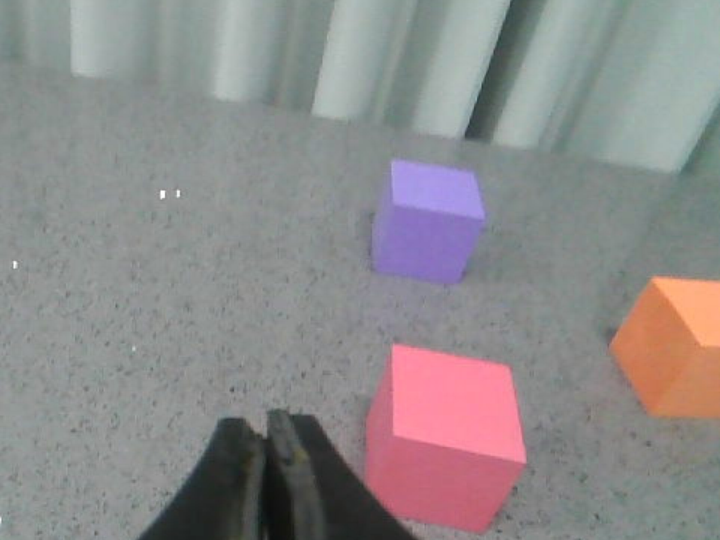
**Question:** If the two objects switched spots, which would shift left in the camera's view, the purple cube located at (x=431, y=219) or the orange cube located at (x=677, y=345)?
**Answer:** the orange cube

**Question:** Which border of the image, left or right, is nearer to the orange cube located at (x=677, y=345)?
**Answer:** right

